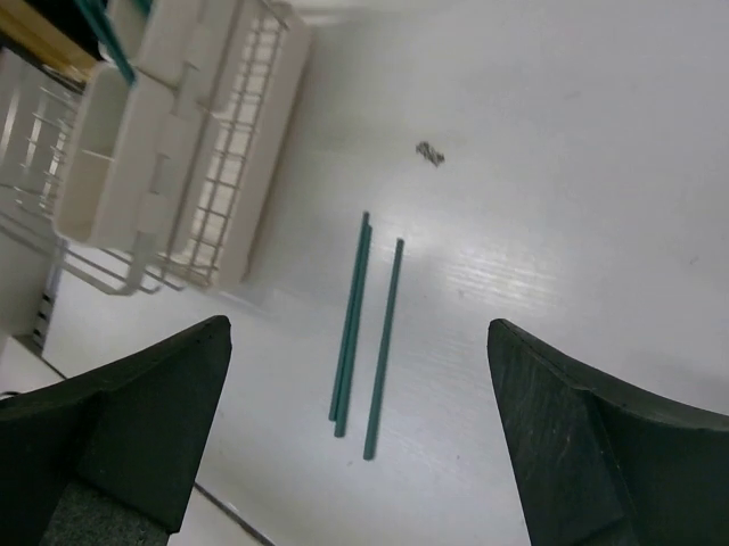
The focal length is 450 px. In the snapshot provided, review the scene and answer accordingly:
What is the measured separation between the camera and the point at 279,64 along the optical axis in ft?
1.356

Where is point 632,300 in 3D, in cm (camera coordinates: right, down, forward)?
(16.9, 2.0, 29.1)

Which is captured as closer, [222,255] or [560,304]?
[560,304]

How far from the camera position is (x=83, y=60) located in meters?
0.458

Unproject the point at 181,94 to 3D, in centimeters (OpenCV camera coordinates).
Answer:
(-14.4, -13.1, 33.2)

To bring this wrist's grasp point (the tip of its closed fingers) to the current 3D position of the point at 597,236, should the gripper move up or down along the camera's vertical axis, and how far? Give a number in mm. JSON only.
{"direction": "up", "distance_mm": 42}

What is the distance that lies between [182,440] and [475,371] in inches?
10.24

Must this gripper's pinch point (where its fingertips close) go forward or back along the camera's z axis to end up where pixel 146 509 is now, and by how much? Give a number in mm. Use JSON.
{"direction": "back", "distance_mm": 53}

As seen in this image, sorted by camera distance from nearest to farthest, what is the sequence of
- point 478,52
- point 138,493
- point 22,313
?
1. point 138,493
2. point 478,52
3. point 22,313

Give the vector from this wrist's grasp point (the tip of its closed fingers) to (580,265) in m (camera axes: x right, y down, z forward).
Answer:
(0.149, -0.022, 0.161)

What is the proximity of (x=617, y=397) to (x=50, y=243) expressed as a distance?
0.805 meters

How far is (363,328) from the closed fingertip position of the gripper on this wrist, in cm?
24.5

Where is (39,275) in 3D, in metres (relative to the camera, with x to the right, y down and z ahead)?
(-0.541, 0.010, 0.713)

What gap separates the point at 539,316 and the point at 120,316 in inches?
20.48

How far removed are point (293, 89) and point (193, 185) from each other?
0.469 feet

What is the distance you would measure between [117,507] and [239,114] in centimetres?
38.6

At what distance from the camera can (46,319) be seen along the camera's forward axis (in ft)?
2.275

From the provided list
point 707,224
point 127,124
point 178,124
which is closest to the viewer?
point 707,224

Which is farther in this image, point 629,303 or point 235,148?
point 235,148

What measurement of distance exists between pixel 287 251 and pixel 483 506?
0.281 m

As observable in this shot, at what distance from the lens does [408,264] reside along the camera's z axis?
0.377m

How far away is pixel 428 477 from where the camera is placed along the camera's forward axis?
0.348 m

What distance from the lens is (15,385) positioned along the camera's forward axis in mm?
686

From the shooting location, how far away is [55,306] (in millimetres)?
668

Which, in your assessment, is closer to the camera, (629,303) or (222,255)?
(629,303)

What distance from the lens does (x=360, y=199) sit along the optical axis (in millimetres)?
408

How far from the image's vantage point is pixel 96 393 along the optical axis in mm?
82
